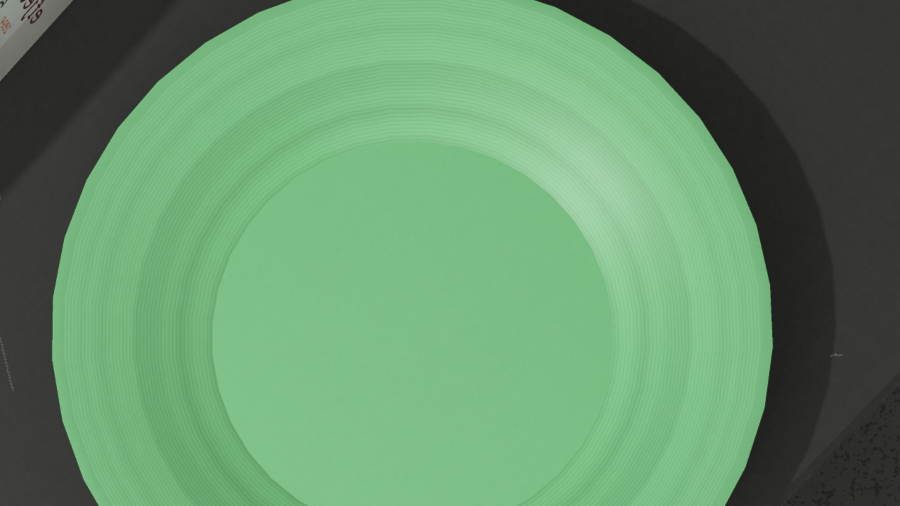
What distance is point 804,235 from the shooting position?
79.6 centimetres

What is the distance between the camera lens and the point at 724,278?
0.775m

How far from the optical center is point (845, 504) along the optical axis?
1.534 metres

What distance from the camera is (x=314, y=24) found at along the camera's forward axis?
2.589 feet

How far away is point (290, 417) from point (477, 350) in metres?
0.054

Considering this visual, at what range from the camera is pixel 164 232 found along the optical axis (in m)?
0.783

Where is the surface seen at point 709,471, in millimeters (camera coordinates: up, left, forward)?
(-58, -69, 762)

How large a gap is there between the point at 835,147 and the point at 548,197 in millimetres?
82

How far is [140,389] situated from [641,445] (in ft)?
0.446

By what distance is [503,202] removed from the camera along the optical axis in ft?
2.603

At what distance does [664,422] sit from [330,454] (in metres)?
0.091

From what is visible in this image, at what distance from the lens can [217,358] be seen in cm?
78.3

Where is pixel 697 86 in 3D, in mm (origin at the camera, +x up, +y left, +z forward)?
(47, -69, 805)

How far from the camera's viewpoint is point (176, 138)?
0.784 meters

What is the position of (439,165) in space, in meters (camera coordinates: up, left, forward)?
(0.024, 0.003, 0.796)

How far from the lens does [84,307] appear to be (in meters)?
0.771

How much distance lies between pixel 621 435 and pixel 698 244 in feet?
0.183

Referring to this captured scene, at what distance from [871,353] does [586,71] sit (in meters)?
0.110
